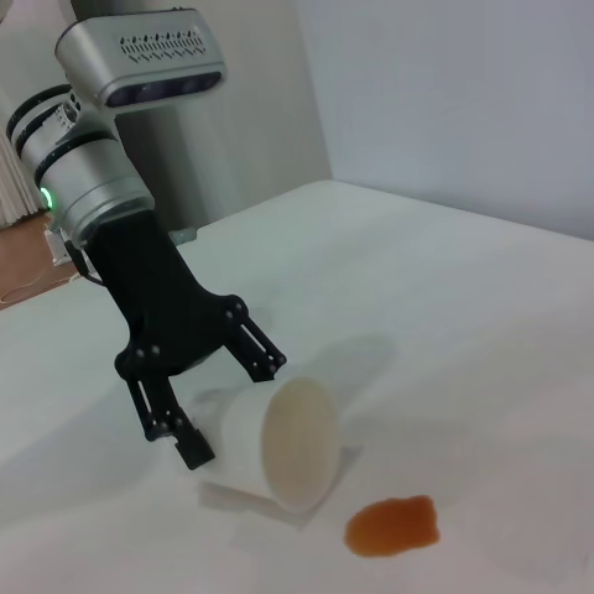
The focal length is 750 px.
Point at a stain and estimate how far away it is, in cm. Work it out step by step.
Location: (391, 526)
Edges: (346, 539), (435, 515)
Size in pixels = √((435 - 346)² + (539 - 515)²) = 92 px
True size ≈ 4.6 cm
Depth = focal length × true size / size in pixels = 750 × 4.6 / 92 = 37.5 cm
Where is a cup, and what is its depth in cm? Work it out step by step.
Location: (270, 432)
Edges: (260, 384), (269, 498)
Size in pixels = √((269 - 260)² + (498 - 384)²) = 114 px
True size ≈ 5.8 cm
Depth = focal length × true size / size in pixels = 750 × 5.8 / 114 = 38.2 cm
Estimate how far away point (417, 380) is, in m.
0.49
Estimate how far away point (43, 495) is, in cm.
48.6
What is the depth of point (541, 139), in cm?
60.1
